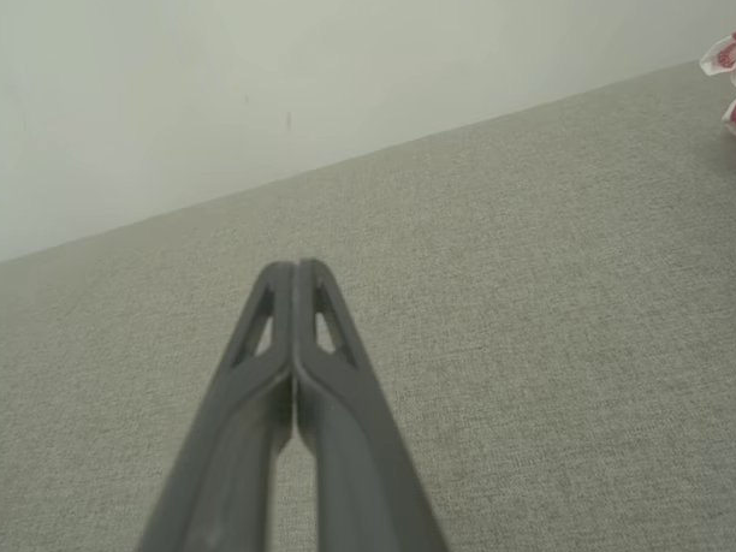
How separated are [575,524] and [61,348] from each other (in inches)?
11.72

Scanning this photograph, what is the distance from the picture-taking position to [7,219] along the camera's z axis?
686mm

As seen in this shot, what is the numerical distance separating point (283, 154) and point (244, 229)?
0.811ft

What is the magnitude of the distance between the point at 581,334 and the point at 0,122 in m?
0.65

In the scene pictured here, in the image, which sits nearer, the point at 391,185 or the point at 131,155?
the point at 391,185

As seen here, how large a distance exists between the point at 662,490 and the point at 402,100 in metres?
0.48

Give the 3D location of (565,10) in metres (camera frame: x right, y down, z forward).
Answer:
(0.183, -0.248, 0.557)

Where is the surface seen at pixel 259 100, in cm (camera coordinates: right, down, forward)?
(-11.4, -18.4, 60.5)

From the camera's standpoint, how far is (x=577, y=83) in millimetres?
593

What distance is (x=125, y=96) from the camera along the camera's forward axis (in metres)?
0.60

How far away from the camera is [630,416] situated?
0.709 ft

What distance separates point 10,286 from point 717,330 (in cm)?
47.8

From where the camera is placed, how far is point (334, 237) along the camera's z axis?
0.36 m

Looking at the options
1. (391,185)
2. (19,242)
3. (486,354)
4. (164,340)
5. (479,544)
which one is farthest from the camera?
(19,242)

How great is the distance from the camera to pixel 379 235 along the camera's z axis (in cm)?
34.9

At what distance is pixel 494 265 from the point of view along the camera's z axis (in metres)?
0.30

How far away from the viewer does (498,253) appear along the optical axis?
303 millimetres

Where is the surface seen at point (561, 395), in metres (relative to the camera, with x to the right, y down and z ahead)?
(0.072, 0.044, 0.230)

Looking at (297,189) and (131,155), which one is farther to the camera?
(131,155)

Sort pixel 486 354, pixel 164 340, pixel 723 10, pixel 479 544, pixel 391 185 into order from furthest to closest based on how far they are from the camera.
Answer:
1. pixel 723 10
2. pixel 391 185
3. pixel 164 340
4. pixel 486 354
5. pixel 479 544

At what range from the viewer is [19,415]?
30.7 centimetres

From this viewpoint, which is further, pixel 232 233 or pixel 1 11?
pixel 1 11

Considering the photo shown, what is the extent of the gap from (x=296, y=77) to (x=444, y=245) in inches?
13.72
